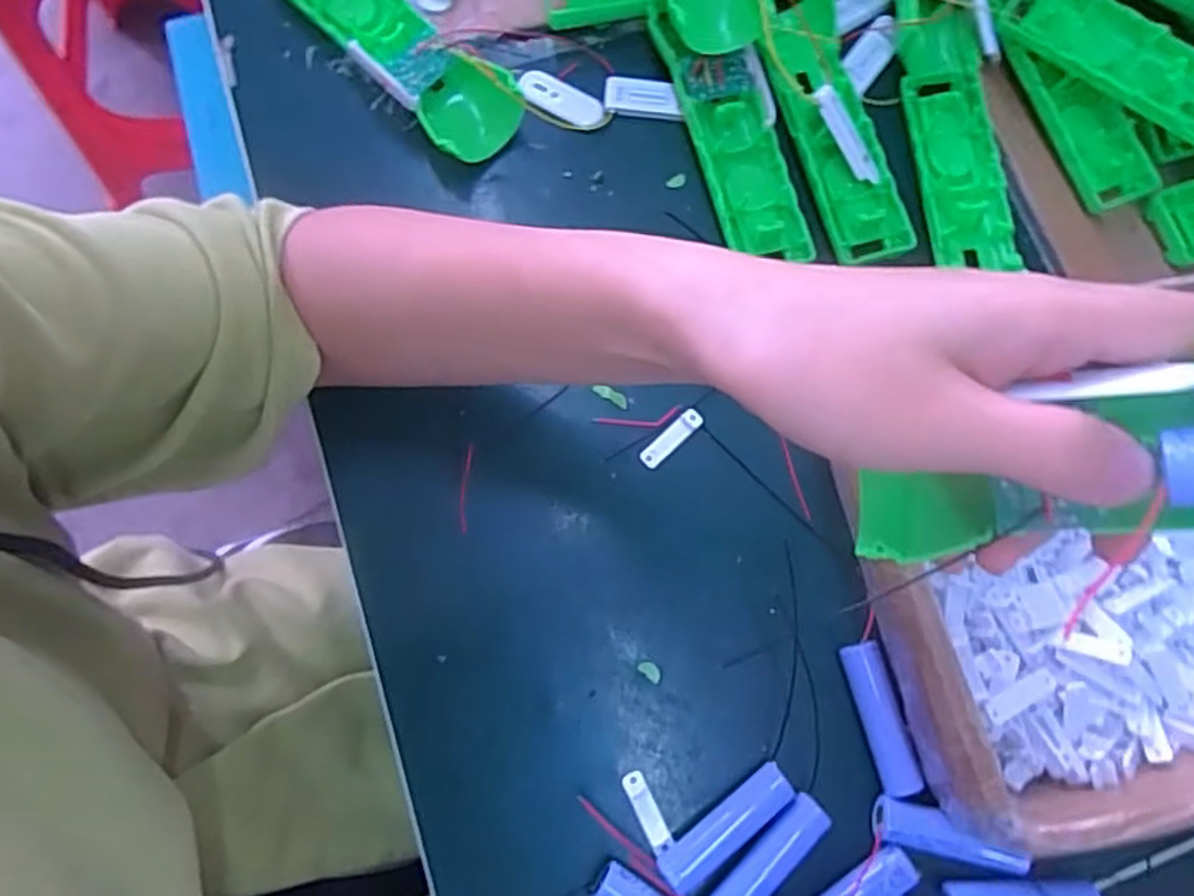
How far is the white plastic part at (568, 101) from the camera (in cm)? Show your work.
Edges: (517, 79), (603, 127)
True size ≈ 5.4 cm
Size in pixels = sqrt((603 - 517)^2 + (127 - 79)^2) = 98 px
Focal length ≈ 830 px
Depth = focal length * true size / size in pixels = 830 * 5.4 / 98 = 45.7 cm
